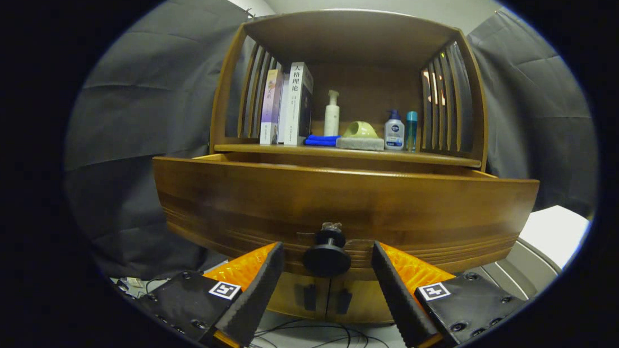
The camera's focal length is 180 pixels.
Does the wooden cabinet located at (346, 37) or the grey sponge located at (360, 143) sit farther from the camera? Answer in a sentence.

The wooden cabinet is more distant.

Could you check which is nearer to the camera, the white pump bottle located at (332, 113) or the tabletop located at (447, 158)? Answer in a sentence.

The tabletop is closer.

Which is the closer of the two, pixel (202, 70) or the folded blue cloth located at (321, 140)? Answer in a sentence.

That would be the folded blue cloth located at (321, 140).

